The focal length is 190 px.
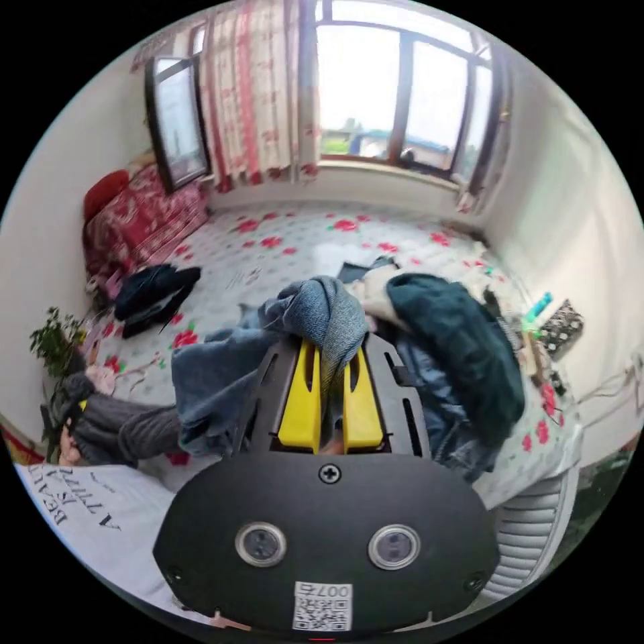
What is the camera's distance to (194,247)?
3.813 feet

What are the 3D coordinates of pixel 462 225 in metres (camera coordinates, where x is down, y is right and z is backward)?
(-0.996, 1.350, -1.394)

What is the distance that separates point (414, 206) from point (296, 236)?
1.129 m

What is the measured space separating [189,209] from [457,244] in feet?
7.554

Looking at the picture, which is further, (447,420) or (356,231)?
(356,231)

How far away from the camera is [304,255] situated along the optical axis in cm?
103.9

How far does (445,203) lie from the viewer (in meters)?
1.282

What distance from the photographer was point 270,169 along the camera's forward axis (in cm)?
119.6

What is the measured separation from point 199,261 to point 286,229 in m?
0.648

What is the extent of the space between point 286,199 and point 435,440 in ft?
6.300

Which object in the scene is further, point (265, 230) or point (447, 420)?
point (265, 230)

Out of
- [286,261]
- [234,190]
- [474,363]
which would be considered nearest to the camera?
[474,363]

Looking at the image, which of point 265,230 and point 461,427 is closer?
point 461,427

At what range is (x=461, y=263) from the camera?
1.074 m

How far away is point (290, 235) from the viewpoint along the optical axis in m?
1.182

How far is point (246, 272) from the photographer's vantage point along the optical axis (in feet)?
3.159

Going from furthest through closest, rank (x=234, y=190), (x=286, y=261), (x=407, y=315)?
(x=234, y=190)
(x=286, y=261)
(x=407, y=315)

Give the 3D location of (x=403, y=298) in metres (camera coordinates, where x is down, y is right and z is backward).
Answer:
(-0.090, 0.240, -0.542)

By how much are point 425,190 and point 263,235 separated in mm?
1403

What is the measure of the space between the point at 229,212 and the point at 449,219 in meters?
2.122

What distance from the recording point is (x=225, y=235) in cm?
122.8

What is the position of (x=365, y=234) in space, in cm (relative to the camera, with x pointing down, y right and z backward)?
(-64.7, 28.7, -120.2)

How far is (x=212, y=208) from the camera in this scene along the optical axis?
1.502 m
